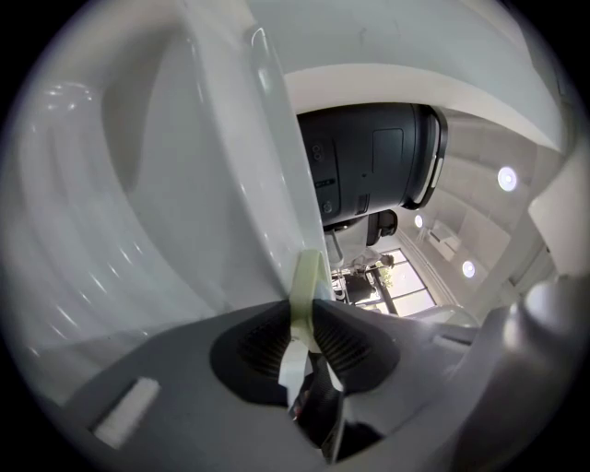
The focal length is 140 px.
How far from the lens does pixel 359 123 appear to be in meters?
0.334

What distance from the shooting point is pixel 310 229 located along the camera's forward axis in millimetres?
169

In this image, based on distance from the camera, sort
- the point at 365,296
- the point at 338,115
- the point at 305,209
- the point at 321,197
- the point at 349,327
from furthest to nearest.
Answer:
the point at 365,296, the point at 321,197, the point at 338,115, the point at 305,209, the point at 349,327

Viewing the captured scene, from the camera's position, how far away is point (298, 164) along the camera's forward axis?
131 millimetres

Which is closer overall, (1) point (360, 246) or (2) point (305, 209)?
(2) point (305, 209)

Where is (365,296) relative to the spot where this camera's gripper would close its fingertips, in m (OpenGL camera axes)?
(1.289, -1.097, -2.239)

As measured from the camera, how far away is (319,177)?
0.463 metres

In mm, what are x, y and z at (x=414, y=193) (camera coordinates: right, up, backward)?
(539, 195, -512)

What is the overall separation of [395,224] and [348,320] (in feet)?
4.077

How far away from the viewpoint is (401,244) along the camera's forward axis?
5457 millimetres

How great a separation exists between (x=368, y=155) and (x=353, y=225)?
61.6 centimetres

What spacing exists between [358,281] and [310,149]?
8.536 ft

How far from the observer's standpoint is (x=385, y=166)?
42.5 centimetres

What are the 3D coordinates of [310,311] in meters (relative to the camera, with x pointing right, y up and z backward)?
(0.010, -0.057, -0.097)

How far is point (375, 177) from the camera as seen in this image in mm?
460

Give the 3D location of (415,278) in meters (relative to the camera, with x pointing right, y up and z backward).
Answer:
(4.664, -1.709, -4.371)

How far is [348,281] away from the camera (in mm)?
2508

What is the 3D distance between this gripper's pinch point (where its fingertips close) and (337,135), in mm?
457

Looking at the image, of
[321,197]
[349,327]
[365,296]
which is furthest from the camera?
[365,296]

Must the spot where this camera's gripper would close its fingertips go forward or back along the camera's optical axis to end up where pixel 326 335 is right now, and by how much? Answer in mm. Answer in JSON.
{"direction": "back", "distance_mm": 26}

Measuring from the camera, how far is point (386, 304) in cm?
417.1

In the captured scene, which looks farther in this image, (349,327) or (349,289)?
(349,289)

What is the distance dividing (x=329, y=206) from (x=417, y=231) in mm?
6767

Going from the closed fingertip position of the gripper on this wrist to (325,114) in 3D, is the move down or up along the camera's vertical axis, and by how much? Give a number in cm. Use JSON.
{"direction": "up", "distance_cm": 40.7}

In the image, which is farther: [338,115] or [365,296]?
[365,296]

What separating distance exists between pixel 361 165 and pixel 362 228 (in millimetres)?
703

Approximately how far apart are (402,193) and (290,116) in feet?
2.074
